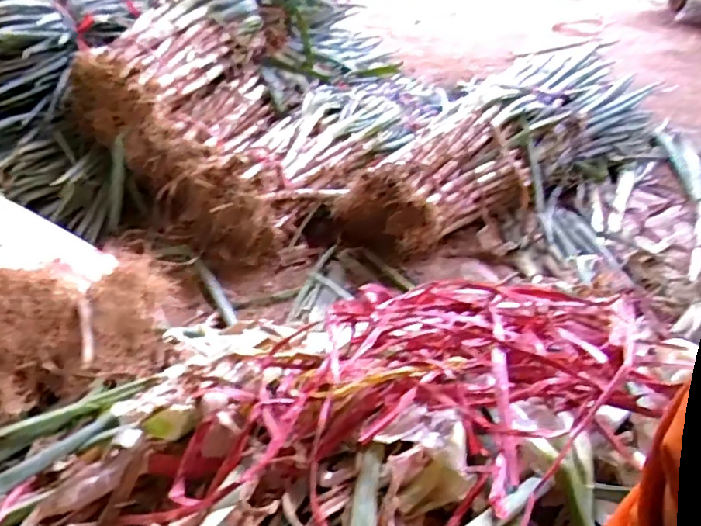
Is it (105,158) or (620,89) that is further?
(620,89)

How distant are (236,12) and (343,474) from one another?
1178 mm

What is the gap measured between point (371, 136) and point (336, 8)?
0.522m

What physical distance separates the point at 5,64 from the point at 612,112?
134.4 centimetres

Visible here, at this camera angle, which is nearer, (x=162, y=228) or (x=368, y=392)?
(x=368, y=392)

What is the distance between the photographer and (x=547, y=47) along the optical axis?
6.854 feet

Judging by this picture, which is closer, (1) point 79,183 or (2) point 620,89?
(1) point 79,183

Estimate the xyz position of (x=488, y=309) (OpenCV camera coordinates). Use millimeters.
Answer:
(168, 56, 734)

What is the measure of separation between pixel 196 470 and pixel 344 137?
811mm

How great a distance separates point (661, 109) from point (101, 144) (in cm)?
142.7

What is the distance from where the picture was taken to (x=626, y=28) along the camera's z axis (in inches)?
87.72

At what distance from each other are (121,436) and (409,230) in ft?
2.039

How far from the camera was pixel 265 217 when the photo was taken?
1.172 m

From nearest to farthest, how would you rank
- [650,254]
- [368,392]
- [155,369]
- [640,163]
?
[368,392] → [155,369] → [650,254] → [640,163]

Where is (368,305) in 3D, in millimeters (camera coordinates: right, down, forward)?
(24, 56, 794)

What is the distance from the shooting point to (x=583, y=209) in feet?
4.141

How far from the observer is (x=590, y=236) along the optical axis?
1.199m

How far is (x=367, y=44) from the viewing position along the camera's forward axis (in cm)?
170.1

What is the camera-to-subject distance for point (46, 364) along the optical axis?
0.836 meters

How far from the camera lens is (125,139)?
49.82 inches

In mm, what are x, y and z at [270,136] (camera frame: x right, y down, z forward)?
(-167, -264, 1253)

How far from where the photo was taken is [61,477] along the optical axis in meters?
0.737

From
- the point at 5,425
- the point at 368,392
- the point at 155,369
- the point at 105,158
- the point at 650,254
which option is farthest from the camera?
the point at 105,158
